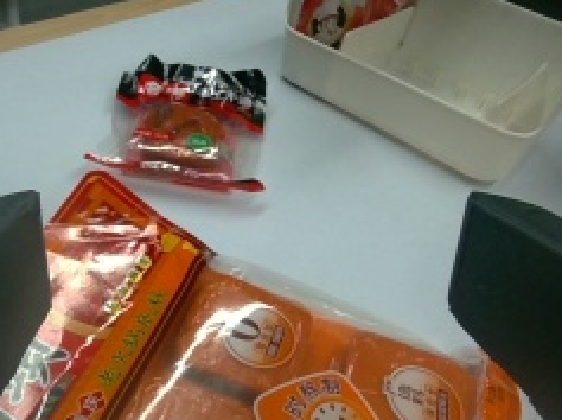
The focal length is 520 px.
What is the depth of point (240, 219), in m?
0.333
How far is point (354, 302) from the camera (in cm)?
29.2
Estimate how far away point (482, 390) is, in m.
0.250
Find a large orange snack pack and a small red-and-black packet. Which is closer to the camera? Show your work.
Large orange snack pack: at (226, 409), depth ≈ 21.7 cm
Small red-and-black packet: at (190, 122), depth ≈ 36.4 cm
Compare the depths: 21.7 < 36.4
Closer to the camera: large orange snack pack
